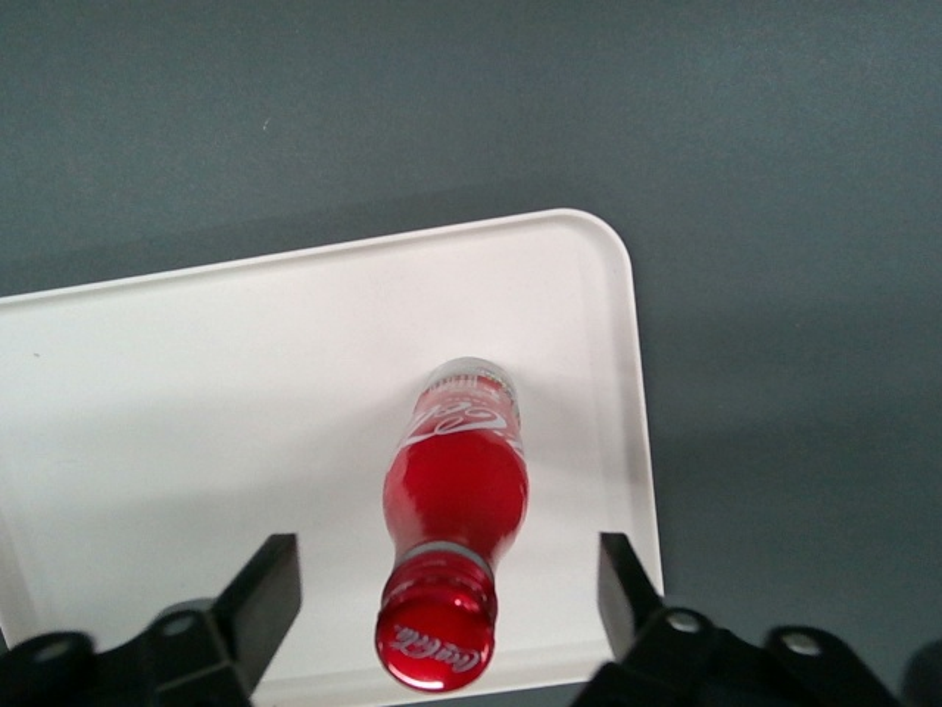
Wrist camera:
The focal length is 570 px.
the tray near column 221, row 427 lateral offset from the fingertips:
133 mm left
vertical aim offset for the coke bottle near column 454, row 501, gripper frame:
8 mm up
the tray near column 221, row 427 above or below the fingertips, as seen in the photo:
above
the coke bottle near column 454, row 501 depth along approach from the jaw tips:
13 mm
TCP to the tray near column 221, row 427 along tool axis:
157 mm
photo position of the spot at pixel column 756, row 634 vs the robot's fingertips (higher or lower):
lower
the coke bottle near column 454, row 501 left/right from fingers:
3 mm right
